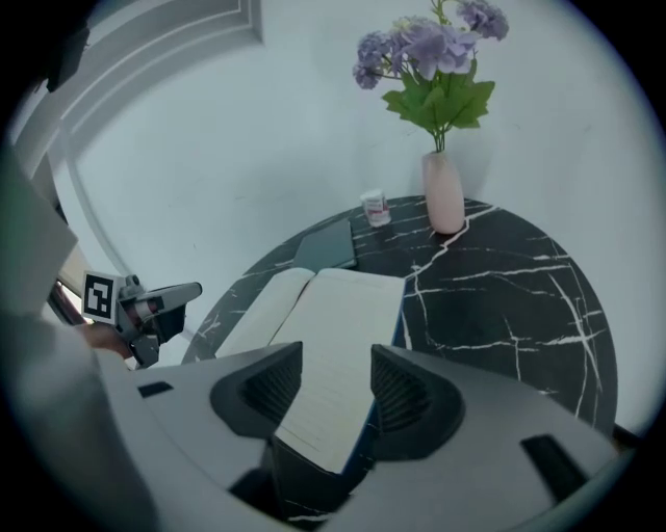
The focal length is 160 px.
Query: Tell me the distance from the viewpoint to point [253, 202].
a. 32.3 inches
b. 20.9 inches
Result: b
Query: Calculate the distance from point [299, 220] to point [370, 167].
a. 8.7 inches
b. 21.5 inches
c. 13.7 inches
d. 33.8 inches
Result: c
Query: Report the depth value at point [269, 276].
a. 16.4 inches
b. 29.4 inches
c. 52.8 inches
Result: a
